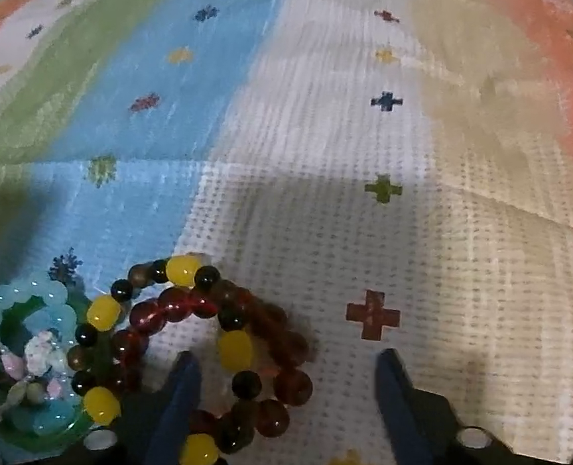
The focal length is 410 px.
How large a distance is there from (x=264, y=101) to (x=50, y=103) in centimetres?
15.8

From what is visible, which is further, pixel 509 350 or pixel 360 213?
pixel 360 213

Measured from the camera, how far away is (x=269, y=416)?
0.125 metres

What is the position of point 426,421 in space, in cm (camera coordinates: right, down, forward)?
(2.9, 3.9, 7.5)

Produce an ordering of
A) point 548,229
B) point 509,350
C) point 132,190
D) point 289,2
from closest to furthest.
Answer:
1. point 509,350
2. point 548,229
3. point 132,190
4. point 289,2

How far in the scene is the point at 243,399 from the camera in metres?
0.122

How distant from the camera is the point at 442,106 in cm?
20.7

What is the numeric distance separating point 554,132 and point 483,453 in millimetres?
206

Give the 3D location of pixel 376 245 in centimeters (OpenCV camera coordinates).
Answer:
(3.6, 0.5, 16.2)

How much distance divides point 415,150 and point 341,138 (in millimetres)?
37

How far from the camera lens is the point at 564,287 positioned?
14.5 cm

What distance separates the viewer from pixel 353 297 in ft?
0.495

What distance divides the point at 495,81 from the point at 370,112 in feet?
0.322

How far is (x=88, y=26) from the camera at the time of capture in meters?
0.301

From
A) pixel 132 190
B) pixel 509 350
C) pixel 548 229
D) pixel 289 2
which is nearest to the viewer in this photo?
pixel 509 350

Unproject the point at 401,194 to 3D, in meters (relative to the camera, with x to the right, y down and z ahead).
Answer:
(0.050, -0.017, 0.174)

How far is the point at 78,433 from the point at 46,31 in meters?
0.364

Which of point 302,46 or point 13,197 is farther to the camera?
point 302,46

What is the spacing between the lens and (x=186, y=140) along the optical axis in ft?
0.672

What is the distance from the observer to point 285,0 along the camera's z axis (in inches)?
11.33

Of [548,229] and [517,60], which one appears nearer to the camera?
[548,229]

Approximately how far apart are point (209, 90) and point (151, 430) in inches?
7.79

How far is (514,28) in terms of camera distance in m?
0.267
